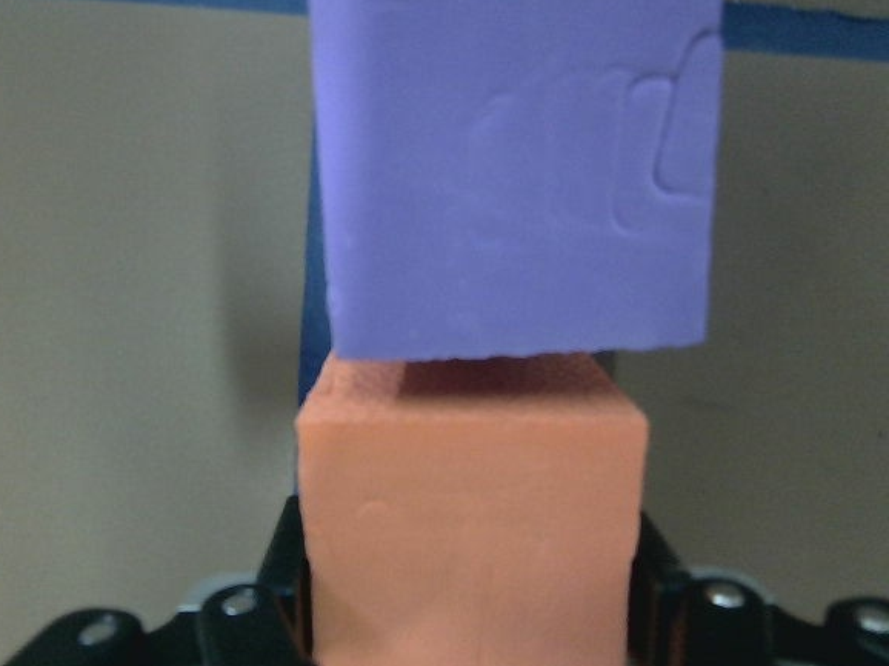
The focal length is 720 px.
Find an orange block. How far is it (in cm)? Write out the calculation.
Pixel: (466, 543)
Opposite edges: (306, 540), (635, 542)
Size in pixels = sqrt((635 - 306)^2 + (542 - 540)^2) = 329 px
True size: about 5.6 cm
Depth = focal length * true size / size in pixels = 720 * 5.6 / 329 = 12.3 cm
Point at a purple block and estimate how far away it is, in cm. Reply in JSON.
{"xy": [512, 173], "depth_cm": 10.6}
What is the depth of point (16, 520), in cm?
18.9
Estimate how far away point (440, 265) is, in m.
0.109
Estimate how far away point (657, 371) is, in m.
0.172
